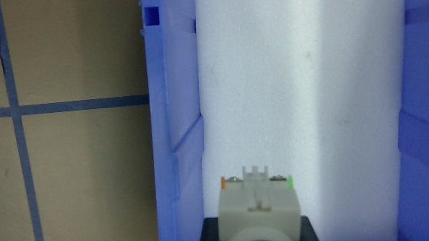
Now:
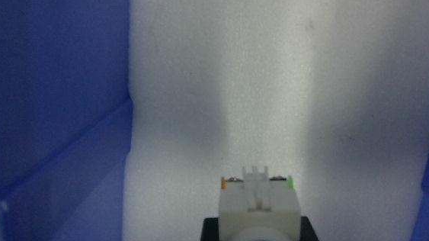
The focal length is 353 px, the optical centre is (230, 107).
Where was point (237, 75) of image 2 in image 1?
[267, 91]
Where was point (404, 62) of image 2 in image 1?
[369, 68]
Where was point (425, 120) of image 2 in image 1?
[391, 103]
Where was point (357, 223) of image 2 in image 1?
[361, 180]
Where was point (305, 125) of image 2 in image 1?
[315, 117]
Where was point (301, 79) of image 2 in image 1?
[308, 88]
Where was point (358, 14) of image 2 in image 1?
[336, 43]
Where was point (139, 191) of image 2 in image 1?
[212, 177]
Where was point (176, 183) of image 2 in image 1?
[236, 169]
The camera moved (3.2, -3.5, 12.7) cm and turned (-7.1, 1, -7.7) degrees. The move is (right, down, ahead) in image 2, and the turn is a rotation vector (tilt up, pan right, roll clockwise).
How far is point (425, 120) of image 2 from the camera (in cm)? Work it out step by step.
Match in image 1: (391, 103)
Lens distortion: small
With the camera's turn undone = (391, 103) rotated by (7.1, -1, 7.7) degrees = (386, 81)
Parallax in x = 386 - 425 = -39 px
Pixels from centre = 386 - 230 = 156 px
Depth = (focal length · move right - pixels from centre · move ahead) / parallax = (353 · 3.2 - 156 · 12.7) / (-39) = (1129.6 - 1981.2) / (-39) = -851.6 / (-39) = 21.8 cm
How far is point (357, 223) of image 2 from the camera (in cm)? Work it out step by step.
Match in image 1: (361, 180)
Lens distortion: small
With the camera's turn undone = (361, 180) rotated by (7.1, -1, 7.7) degrees = (344, 151)
Parallax in y = 151 - 223 = -72 px
Pixels from centre = 151 - 107 = 44 px
Depth = (focal length · move down - pixels from centre · move ahead) / parallax = (353 · (-3.5) - 44 · 12.7) / (-72) = (-1235.5 - 558.8) / (-72) = -1794.3 / (-72) = 24.9 cm
